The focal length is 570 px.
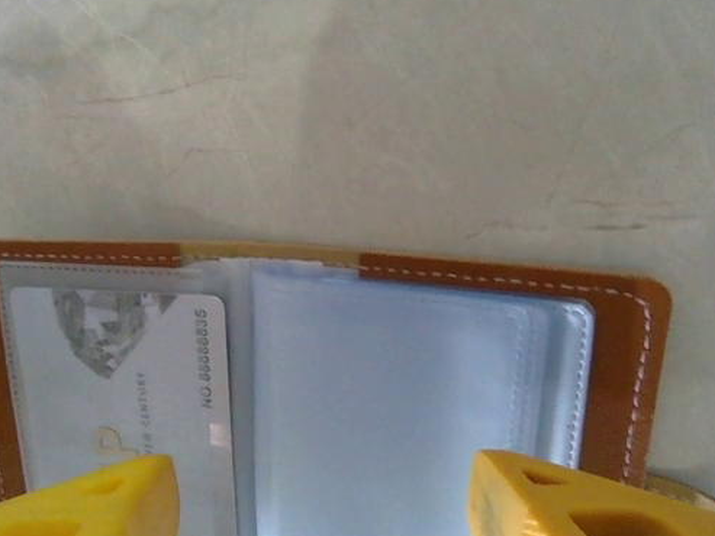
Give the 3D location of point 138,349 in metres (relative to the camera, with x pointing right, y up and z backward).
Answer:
(-0.052, -0.019, -0.130)

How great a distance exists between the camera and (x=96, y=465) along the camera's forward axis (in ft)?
0.465

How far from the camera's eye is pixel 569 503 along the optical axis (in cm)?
7.4

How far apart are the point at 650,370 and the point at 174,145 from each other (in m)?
0.110

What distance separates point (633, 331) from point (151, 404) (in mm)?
105

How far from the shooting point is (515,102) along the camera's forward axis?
109 mm

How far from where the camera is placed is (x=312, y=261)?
0.407 ft

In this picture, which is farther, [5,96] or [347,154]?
[5,96]

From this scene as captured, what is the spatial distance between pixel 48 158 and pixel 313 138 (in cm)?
7.5

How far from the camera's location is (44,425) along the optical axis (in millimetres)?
141

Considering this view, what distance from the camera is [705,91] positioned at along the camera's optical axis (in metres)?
0.101

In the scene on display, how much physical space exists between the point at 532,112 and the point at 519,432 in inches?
2.43

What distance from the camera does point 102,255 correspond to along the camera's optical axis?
128 mm

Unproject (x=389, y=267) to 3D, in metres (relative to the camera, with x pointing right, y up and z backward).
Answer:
(0.006, 0.000, -0.118)

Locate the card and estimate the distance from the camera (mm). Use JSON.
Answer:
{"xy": [124, 413], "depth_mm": 136}

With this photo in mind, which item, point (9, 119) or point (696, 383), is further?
point (9, 119)

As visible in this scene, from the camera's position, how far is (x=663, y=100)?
0.337ft

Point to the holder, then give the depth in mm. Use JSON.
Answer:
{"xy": [617, 370], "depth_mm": 108}

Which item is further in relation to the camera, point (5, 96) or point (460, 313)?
point (5, 96)
